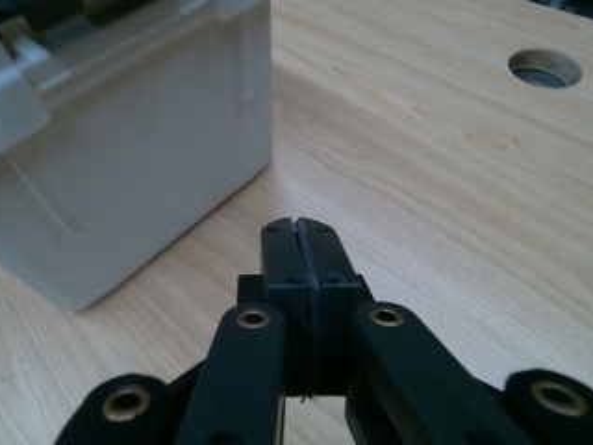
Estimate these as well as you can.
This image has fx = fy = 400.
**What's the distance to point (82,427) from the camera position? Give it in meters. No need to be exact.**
Around 0.05 meters.

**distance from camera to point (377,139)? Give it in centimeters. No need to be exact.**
It's roughly 27 centimeters from the lens.

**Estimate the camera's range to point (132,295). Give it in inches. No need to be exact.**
8 inches or so.

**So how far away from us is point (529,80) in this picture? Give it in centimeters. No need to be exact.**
Looks like 32 centimeters.

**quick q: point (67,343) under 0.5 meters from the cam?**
Yes

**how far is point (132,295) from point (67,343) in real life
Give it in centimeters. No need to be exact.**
Roughly 4 centimeters in a straight line.

